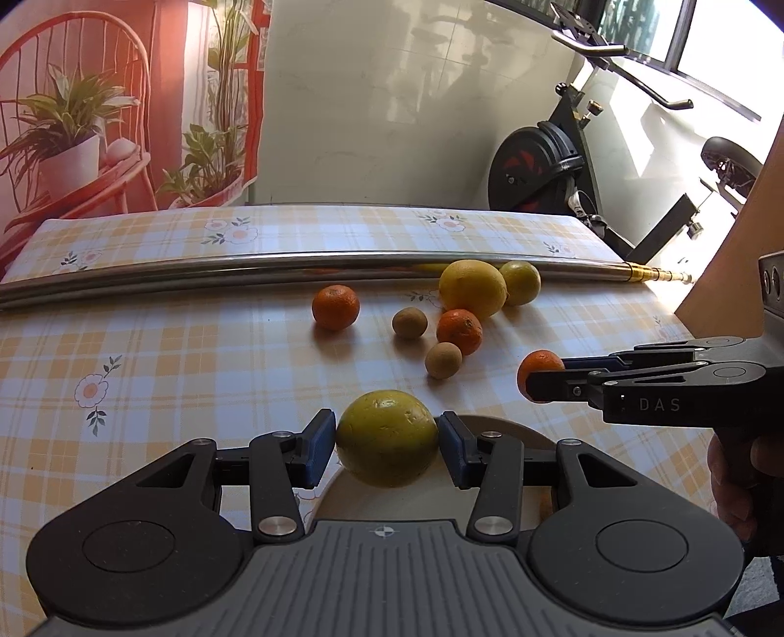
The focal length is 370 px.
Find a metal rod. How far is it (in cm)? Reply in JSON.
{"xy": [178, 275], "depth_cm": 27.9}
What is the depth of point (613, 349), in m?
0.350
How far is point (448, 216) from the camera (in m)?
0.493
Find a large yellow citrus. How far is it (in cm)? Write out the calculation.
Location: (469, 284)
Endpoints: (440, 278), (506, 298)
Apparent size = sqrt((506 - 440)^2 + (298 - 278)^2) = 69 px
Real size ≈ 6.2 cm
Depth = focal length * real size / apparent size = 370 * 6.2 / 69 = 33.2 cm
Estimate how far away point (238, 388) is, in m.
0.241
